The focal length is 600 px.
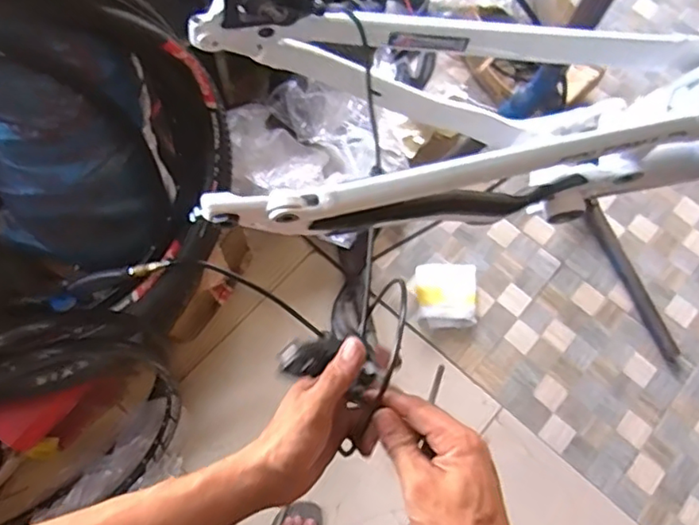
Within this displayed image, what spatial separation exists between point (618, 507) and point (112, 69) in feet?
4.370

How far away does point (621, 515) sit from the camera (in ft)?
4.267

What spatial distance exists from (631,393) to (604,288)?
0.264 meters

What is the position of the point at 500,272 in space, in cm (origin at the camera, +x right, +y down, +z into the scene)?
(38.3, 2.5, 153.2)

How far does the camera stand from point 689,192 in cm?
166.2

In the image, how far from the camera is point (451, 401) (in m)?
1.380

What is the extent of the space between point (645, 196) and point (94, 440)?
1512 millimetres

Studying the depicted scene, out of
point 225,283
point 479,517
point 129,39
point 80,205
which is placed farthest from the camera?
point 225,283

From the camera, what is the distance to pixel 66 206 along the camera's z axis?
108.0 cm

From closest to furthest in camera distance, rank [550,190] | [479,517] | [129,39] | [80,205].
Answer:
[479,517] → [550,190] → [129,39] → [80,205]

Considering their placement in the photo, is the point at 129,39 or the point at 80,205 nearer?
the point at 129,39

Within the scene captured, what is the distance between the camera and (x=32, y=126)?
0.956 metres

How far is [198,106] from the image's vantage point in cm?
104.0

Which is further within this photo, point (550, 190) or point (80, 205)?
point (80, 205)

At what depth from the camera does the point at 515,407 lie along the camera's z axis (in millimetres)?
1427

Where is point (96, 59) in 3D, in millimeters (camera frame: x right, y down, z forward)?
(-409, -328, 966)

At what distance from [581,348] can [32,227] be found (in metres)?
1.249

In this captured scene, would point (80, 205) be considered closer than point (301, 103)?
Yes

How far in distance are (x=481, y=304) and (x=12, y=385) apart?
1.035 m

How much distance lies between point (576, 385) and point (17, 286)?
1237 millimetres

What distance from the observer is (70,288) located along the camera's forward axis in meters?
1.128

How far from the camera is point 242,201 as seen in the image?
47.4 centimetres

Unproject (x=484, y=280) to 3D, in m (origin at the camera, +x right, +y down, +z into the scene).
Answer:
(0.342, 0.045, 1.521)
